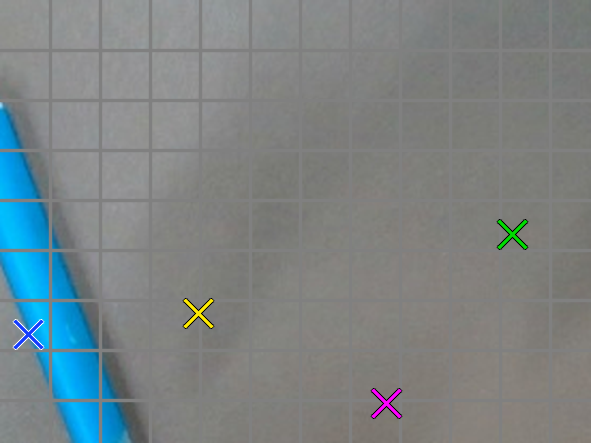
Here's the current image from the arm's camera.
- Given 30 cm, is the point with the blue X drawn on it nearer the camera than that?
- Yep
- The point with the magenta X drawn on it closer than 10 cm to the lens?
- Nope
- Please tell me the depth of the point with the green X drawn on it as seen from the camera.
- 23.4 cm
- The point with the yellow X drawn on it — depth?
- 22.7 cm
